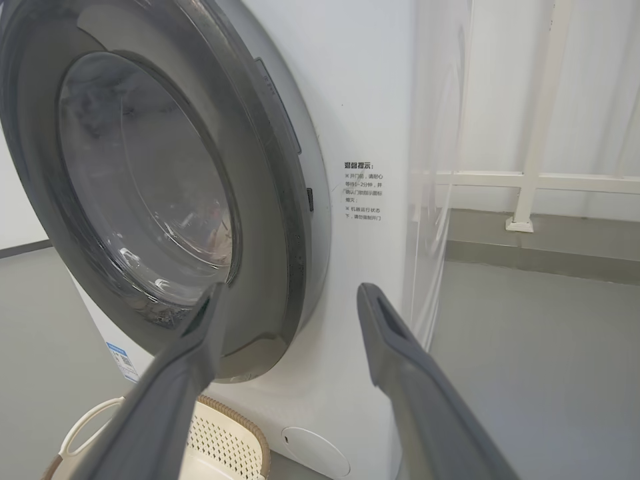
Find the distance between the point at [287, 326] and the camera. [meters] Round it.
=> 0.29 metres
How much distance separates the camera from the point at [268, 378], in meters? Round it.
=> 0.41 metres
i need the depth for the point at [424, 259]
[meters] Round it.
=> 0.35 metres
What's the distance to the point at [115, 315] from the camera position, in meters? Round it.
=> 0.44 metres
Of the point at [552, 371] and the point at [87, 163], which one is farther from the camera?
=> The point at [552, 371]
